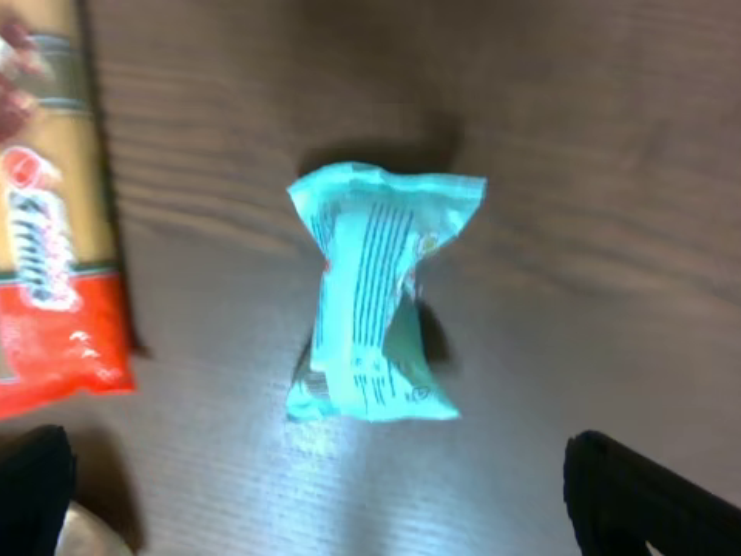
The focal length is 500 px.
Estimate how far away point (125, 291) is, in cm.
26.4
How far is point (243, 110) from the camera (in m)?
0.24
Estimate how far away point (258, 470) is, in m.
0.27
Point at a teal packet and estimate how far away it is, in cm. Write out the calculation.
Position in the image: (383, 216)
Endpoints: (382, 421), (387, 174)
Size in the image = √((387 - 382)² + (421 - 174)²) = 247 px
Real size ≈ 11.1 cm
Depth = focal length · real size / size in the image = 500 · 11.1 / 247 = 22.5 cm
